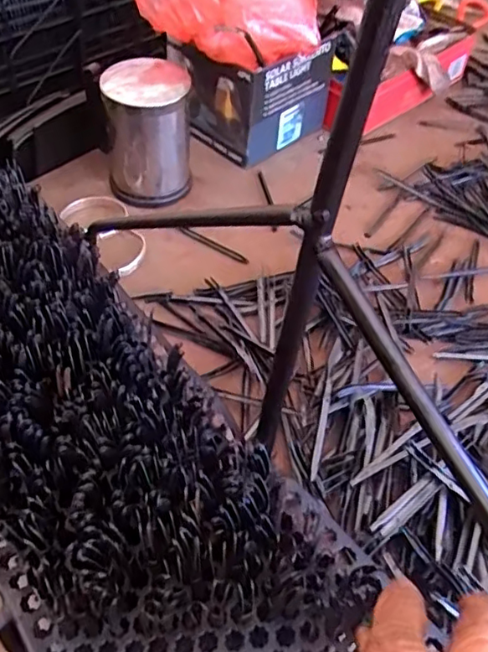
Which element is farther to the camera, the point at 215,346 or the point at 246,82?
the point at 246,82

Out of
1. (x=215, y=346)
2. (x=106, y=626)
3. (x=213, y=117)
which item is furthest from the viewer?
(x=213, y=117)

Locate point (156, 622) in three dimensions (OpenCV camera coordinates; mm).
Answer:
(-38, 128, 252)

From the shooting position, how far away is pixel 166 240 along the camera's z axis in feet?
1.78

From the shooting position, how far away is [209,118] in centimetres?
63.1

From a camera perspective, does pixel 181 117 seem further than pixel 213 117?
No

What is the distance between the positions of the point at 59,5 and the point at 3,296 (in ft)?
4.51

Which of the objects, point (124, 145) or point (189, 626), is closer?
point (189, 626)

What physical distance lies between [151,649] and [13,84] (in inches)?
60.55

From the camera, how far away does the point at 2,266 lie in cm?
34.2

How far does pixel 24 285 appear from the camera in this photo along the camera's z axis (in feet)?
1.08

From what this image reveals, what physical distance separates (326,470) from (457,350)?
167mm

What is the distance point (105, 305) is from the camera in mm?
321

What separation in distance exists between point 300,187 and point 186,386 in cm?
37.6

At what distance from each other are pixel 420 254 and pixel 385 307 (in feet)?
0.31

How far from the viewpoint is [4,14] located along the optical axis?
4.306ft

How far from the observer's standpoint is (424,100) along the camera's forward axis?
721 millimetres

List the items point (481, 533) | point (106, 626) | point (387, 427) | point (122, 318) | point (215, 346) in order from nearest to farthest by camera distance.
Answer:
point (106, 626), point (122, 318), point (481, 533), point (387, 427), point (215, 346)

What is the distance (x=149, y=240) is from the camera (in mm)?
541

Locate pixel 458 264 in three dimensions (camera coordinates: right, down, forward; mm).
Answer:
(198, -58, 546)

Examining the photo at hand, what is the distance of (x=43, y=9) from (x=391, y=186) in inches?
44.95

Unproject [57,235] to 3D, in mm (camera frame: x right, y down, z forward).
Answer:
(-120, -58, 364)

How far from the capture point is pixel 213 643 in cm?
24.7
